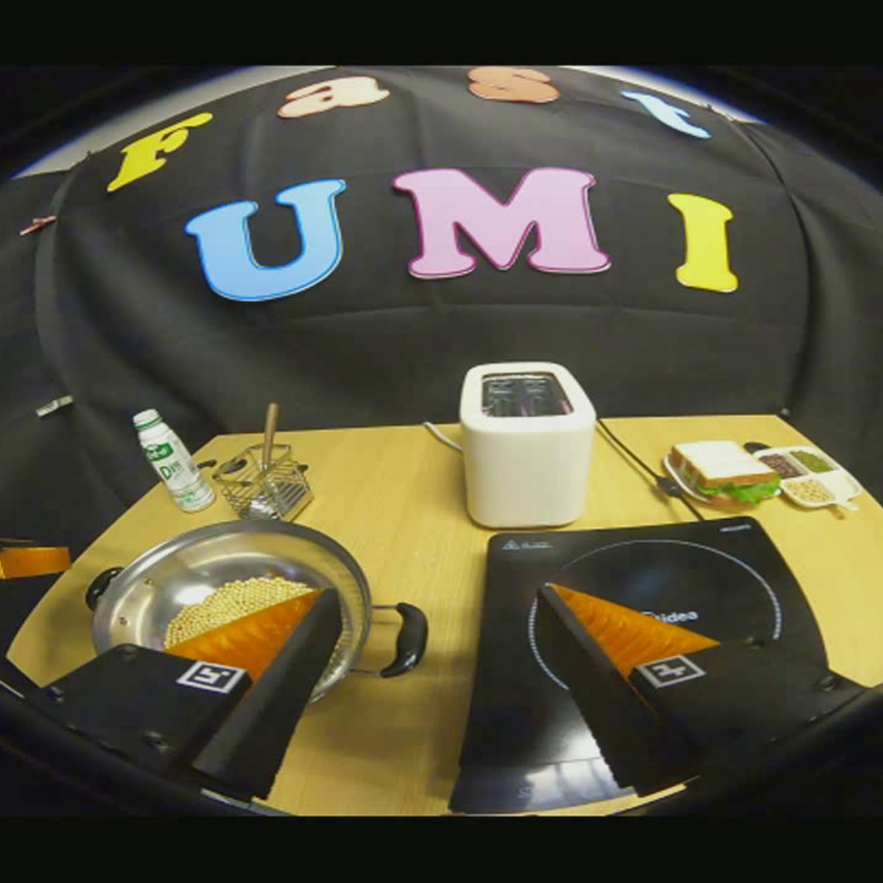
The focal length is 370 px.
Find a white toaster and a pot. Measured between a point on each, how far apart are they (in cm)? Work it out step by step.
White toaster: at (500, 421), depth ≈ 32.4 cm
Pot: at (141, 592), depth ≈ 26.8 cm
Difference across the image ≈ 41.6 cm
Depth difference = 32.4 - 26.8 = 5.6 cm
Distance = √(difference across the image² + depth difference²) = √(41.6² + 5.6²) = 42.0 cm
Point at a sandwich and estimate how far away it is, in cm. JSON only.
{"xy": [724, 473], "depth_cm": 35.0}
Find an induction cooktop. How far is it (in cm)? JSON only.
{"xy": [703, 574], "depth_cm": 24.7}
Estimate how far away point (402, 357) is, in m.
0.74
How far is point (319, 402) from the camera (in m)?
0.81
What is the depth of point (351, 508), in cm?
49.5
